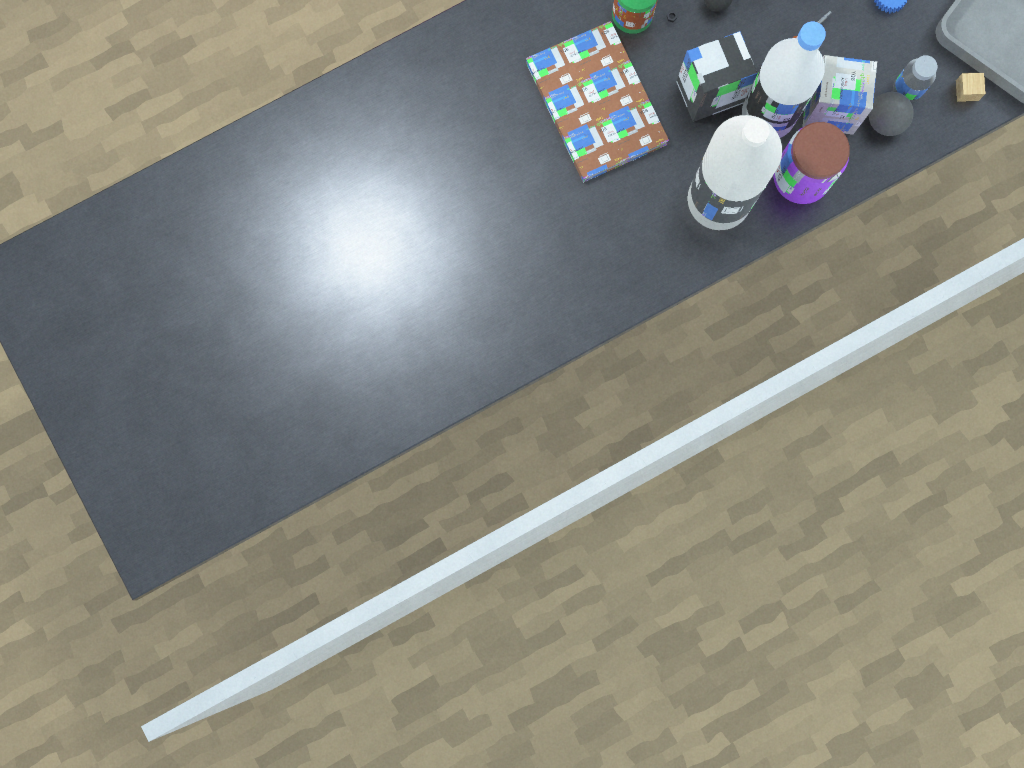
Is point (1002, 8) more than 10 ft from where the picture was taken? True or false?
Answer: false
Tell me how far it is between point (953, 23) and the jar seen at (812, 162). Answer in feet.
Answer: approximately 1.2 ft
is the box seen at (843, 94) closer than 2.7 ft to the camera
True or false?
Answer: false
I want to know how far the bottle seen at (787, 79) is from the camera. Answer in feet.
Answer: approximately 6.1 ft
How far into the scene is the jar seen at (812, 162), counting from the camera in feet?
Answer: approximately 6.4 ft
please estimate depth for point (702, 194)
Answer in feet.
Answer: approximately 6.4 ft
